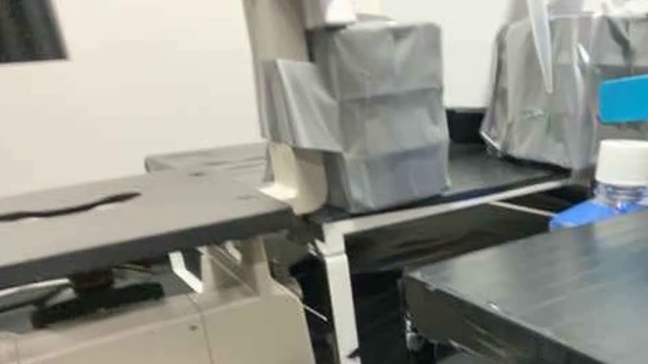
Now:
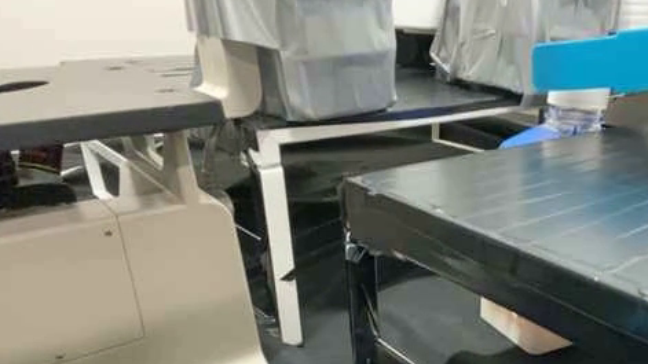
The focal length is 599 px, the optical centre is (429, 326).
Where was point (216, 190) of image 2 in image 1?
[287, 277]
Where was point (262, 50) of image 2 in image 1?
[327, 153]
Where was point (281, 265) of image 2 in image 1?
[346, 345]
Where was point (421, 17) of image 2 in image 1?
[472, 98]
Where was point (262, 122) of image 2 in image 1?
[327, 215]
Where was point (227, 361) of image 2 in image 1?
out of view
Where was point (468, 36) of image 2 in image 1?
[516, 116]
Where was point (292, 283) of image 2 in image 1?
[356, 360]
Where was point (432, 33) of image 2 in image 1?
[482, 112]
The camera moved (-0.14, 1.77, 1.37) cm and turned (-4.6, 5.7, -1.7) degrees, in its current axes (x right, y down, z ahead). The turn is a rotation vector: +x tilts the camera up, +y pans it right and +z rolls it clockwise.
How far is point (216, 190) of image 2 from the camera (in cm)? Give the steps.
In image 1: (287, 277)
Lens distortion: small
With the camera's turn undone = (287, 277) rotated by (4.6, -5.7, 1.7) degrees = (223, 221)
Shift in y = 221 - 190 = 31 px
Pixels from centre = 221 - 326 = -105 px
Depth = (focal length * move down - pixels from centre * move ahead) / shift = (599 * 1.77 - (-105) * 1.37) / 31 = (1060.23 - (-143.85)) / 31 = 1204.08 / 31 = 38.8 cm
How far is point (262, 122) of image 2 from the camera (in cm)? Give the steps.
In image 1: (327, 215)
Lens distortion: small
With the camera's turn undone = (327, 215) rotated by (4.6, -5.7, 1.7) degrees = (266, 157)
Shift in y = 157 - 122 = 35 px
Pixels from centre = 157 - 326 = -169 px
Depth = (focal length * move down - pixels from centre * move ahead) / shift = (599 * 1.77 - (-169) * 1.37) / 35 = (1060.23 - (-231.53)) / 35 = 1291.76 / 35 = 36.9 cm
